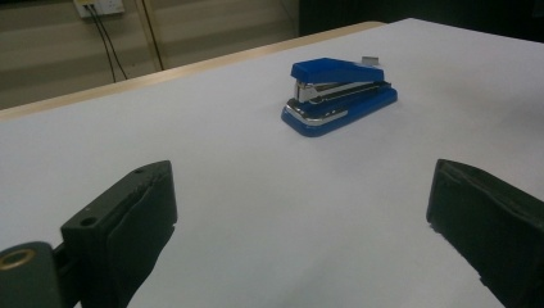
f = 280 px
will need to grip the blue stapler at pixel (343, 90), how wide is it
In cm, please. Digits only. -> 6.8
